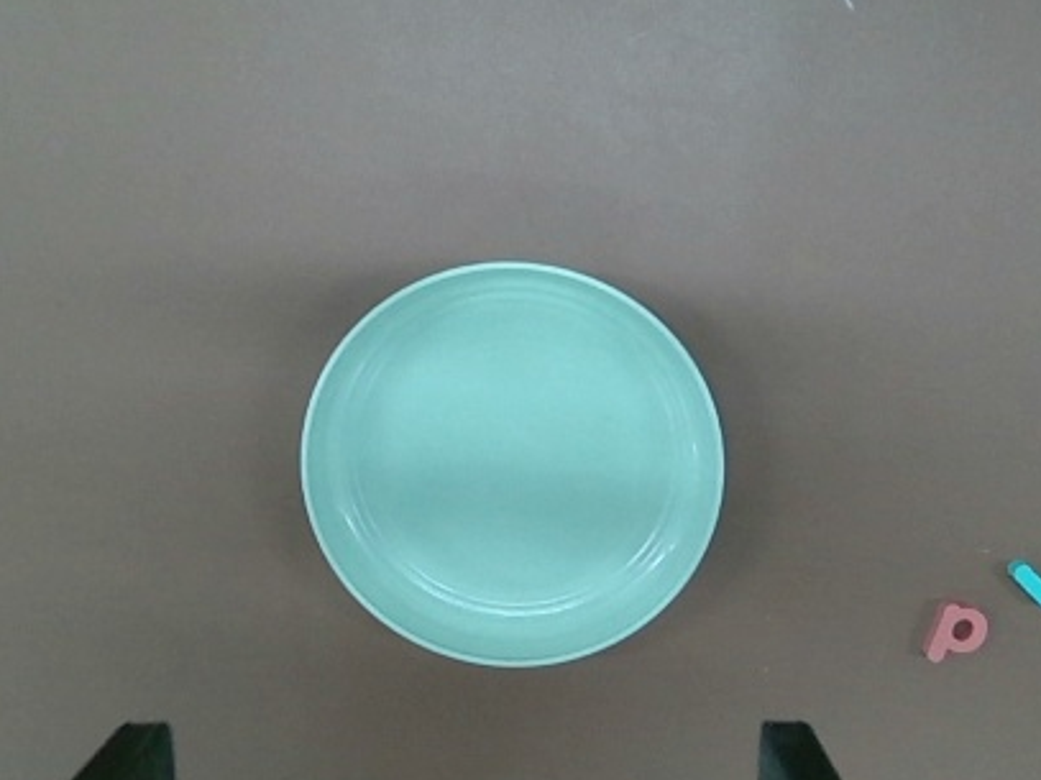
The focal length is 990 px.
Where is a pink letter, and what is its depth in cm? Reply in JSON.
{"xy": [960, 627], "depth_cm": 49.8}
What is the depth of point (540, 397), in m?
0.477
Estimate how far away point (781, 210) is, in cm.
46.1
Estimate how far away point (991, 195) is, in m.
0.456
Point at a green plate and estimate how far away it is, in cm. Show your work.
Location: (515, 441)
Endpoints: (303, 465), (722, 465)
Apparent size = 722 - 303 = 419 px
Real size ~ 19.7 cm
Depth = focal length * real size / apparent size = 990 * 19.7 / 419 = 46.5 cm
